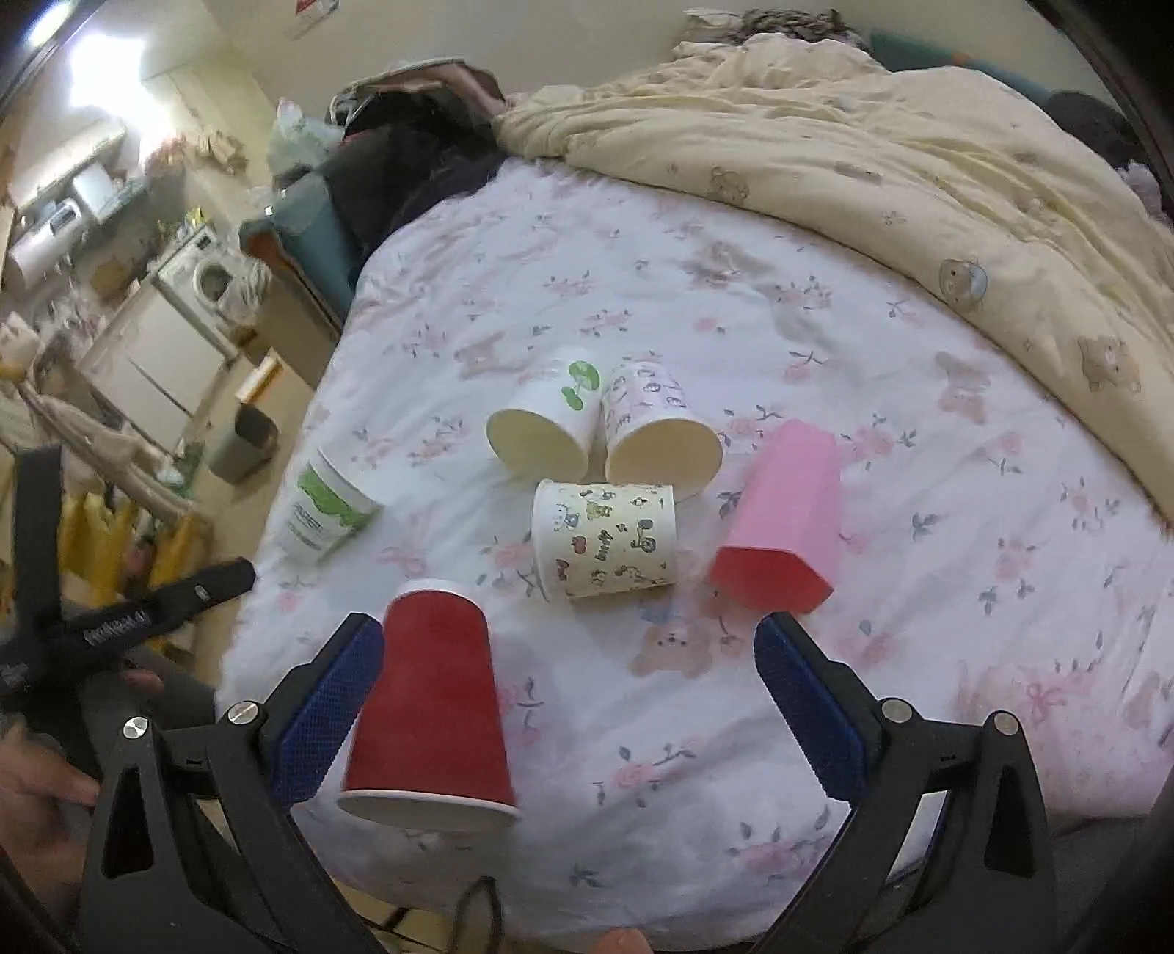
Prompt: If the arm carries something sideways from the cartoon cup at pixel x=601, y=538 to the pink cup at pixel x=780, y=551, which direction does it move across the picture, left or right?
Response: right

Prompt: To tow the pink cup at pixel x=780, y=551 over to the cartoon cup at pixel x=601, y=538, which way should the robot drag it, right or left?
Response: left

